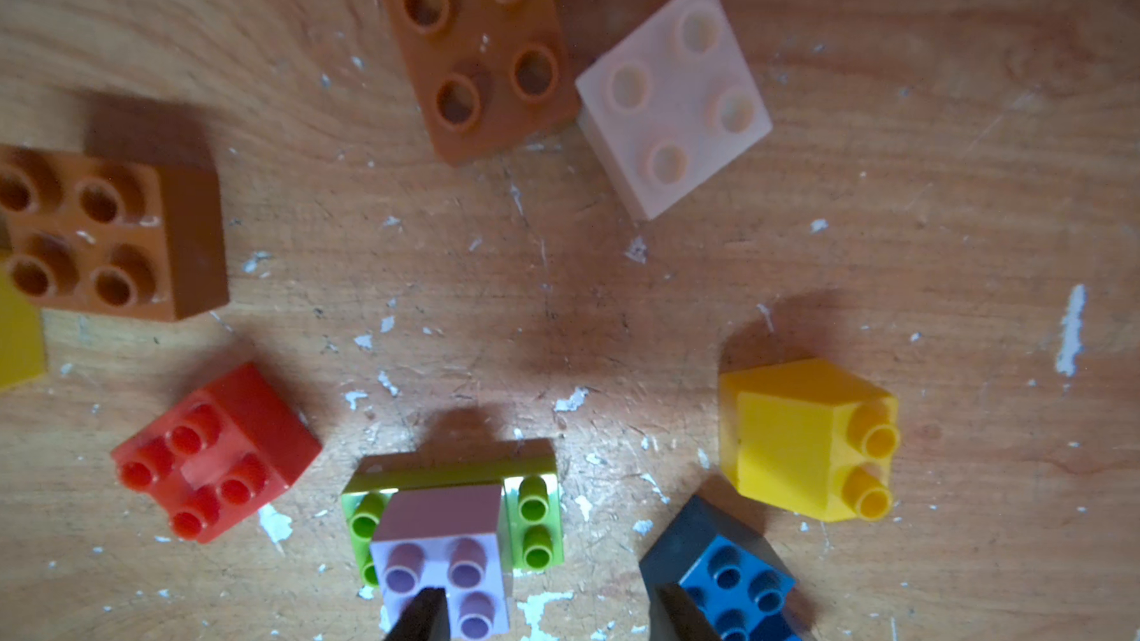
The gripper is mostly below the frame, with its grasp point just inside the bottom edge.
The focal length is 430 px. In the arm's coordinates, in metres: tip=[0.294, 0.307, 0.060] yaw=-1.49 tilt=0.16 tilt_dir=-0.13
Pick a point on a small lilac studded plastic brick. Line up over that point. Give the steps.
Small lilac studded plastic brick: pixel (440, 569)
Spot straight below the gripper: (548, 512)
Gap right in the picture: about -0.027 m
Gap up in the picture: about -0.002 m
Picture right, in the arm's axes = (cos(yaw), sin(yaw)) = (cos(-1.49), sin(-1.49)) = (0.081, -0.997)
Picture up, in the arm's axes = (-sin(yaw), cos(yaw)) = (0.997, 0.081)
Move = gap right * picture right + gap up * picture up = -0.027 * (0.081, -0.997) + (-0.002) * (0.997, 0.081) = (-0.004, 0.027) m
New position = tip + move = (0.294, 0.307) + (-0.004, 0.027) = (0.290, 0.334) m
Length of the move = sqrt((-0.004)^2 + 0.027^2) = 0.027 m
Lined up to begin with (within 0.02 m)? 0.027 >= 0.02, so no
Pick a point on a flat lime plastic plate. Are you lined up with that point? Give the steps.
Flat lime plastic plate: pixel (534, 520)
Spot straight below the gripper: (548, 512)
Gap right in the picture: about -0.004 m
Gap up in the picture: about -0.002 m
Picture right, in the arm's axes = (cos(yaw), sin(yaw)) = (cos(-1.49), sin(-1.49)) = (0.081, -0.997)
Picture up, in the arm's axes = (-sin(yaw), cos(yaw)) = (0.997, 0.081)
Move = gap right * picture right + gap up * picture up = -0.004 * (0.081, -0.997) + (-0.002) * (0.997, 0.081) = (-0.002, 0.004) m
New position = tip + move = (0.294, 0.307) + (-0.002, 0.004) = (0.292, 0.311) m
Length of the move = sqrt((-0.002)^2 + 0.004^2) = 0.004 m
Lined up (within 0.02 m)? 0.004 < 0.02, so yes
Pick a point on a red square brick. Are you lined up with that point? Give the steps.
Red square brick: pixel (216, 453)
Spot straight below the gripper: (548, 512)
Gap right in the picture: about -0.084 m
Gap up in the picture: about 0.023 m
Picture right, in the arm's axes = (cos(yaw), sin(yaw)) = (cos(-1.49), sin(-1.49)) = (0.081, -0.997)
Picture up, in the arm's axes = (-sin(yaw), cos(yaw)) = (0.997, 0.081)
Move = gap right * picture right + gap up * picture up = -0.084 * (0.081, -0.997) + 0.023 * (0.997, 0.081) = (0.016, 0.086) m
New position = tip + move = (0.294, 0.307) + (0.016, 0.086) = (0.310, 0.393) m
Length of the move = sqrt(0.016^2 + 0.086^2) = 0.087 m
Lined up (within 0.02 m)? 0.087 >= 0.02, so no
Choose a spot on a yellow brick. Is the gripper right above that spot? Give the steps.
Yellow brick: pixel (798, 442)
Spot straight below the gripper: (548, 512)
Gap right in the picture: about 0.065 m
Gap up in the picture: about 0.025 m
Picture right, in the arm's axes = (cos(yaw), sin(yaw)) = (cos(-1.49), sin(-1.49)) = (0.081, -0.997)
Picture up, in the arm's axes = (-sin(yaw), cos(yaw)) = (0.997, 0.081)
Move = gap right * picture right + gap up * picture up = 0.065 * (0.081, -0.997) + 0.025 * (0.997, 0.081) = (0.030, -0.063) m
New position = tip + move = (0.294, 0.307) + (0.030, -0.063) = (0.324, 0.244) m
Length of the move = sqrt(0.030^2 + (-0.063)^2) = 0.070 m
Lined up (within 0.02 m)? 0.070 >= 0.02, so no
